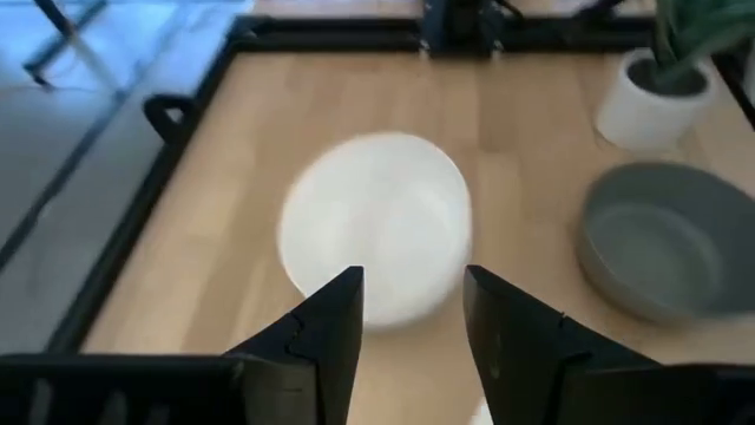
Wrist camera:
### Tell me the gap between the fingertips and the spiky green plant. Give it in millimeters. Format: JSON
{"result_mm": 407}

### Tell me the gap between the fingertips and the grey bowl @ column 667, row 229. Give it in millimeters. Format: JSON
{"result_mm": 393}

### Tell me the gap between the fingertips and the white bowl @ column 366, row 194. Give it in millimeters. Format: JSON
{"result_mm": 225}

